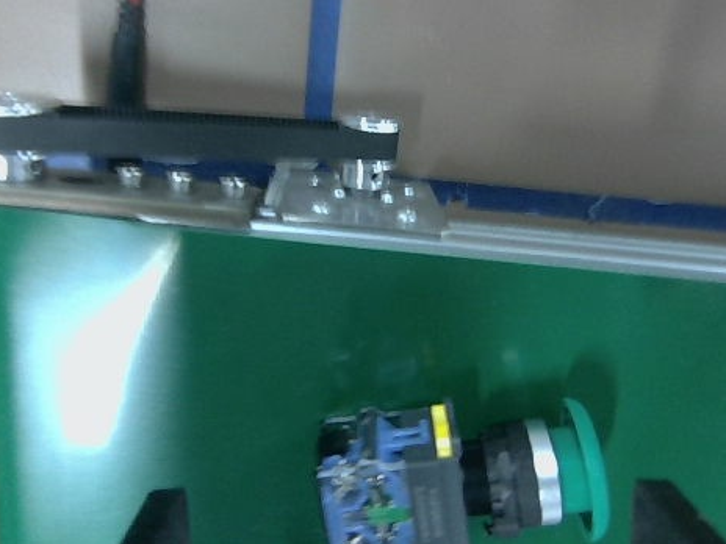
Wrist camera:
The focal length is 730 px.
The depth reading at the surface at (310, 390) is twenty-two centimetres.
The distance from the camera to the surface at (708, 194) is twenty-seven centimetres.
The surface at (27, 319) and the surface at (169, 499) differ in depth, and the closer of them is the surface at (169, 499).
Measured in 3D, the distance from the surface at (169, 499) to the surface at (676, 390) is fifteen centimetres.
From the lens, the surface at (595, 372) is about twenty-two centimetres away.
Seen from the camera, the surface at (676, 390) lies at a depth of twenty-two centimetres.
